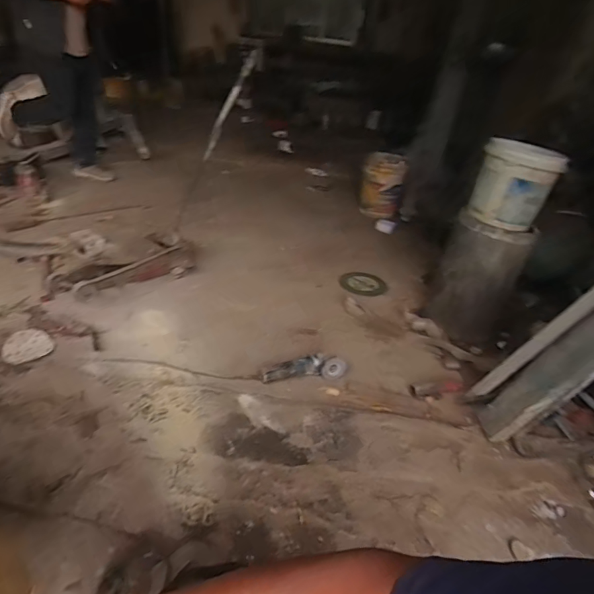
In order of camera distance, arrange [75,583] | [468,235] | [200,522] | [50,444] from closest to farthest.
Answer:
[75,583]
[200,522]
[50,444]
[468,235]

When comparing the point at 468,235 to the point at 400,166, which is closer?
the point at 468,235

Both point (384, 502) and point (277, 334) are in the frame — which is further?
point (277, 334)

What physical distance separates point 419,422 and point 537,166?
2.946 ft

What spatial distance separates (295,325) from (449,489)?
893 millimetres

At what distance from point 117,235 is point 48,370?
792 millimetres

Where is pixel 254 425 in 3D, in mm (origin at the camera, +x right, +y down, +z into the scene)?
(-125, 377, 1231)

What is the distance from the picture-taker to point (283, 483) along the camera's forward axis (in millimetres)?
1082

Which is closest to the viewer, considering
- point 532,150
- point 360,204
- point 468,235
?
point 532,150

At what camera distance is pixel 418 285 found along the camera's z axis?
7.037 feet

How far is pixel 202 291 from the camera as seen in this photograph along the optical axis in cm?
180.5

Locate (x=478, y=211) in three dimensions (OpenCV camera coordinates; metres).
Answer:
(0.658, -0.309, 1.527)

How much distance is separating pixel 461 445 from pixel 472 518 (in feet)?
0.693

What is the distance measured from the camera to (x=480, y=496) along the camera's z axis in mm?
1130

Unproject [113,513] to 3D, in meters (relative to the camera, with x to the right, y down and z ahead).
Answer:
(-0.428, 0.503, 0.979)

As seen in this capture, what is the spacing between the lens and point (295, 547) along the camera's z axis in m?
0.954

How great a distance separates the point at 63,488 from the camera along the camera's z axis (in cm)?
99.6

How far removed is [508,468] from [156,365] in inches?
44.25

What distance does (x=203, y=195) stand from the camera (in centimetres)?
243.4

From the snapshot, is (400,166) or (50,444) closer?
(50,444)

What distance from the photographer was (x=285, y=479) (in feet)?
3.584

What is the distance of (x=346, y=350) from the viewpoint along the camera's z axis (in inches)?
59.73

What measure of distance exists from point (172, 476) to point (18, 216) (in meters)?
1.961
